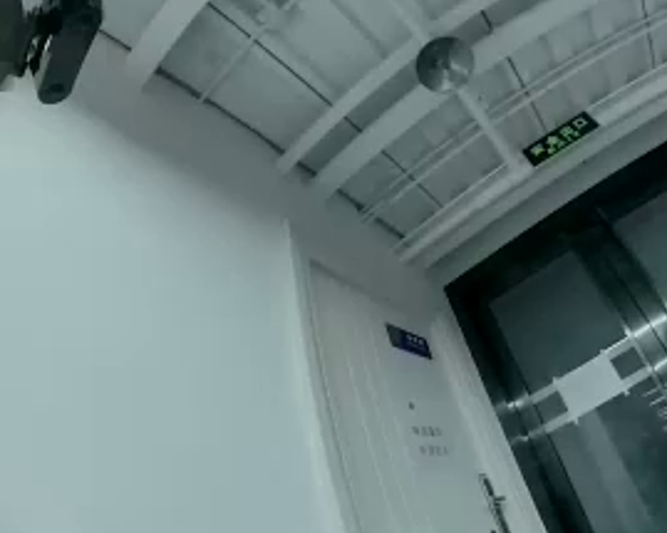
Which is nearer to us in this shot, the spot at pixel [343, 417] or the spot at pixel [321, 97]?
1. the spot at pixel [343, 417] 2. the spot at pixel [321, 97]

1.

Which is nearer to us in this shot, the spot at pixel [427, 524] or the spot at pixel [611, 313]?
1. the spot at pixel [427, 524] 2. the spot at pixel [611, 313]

1.

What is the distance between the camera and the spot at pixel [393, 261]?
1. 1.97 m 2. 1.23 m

1.

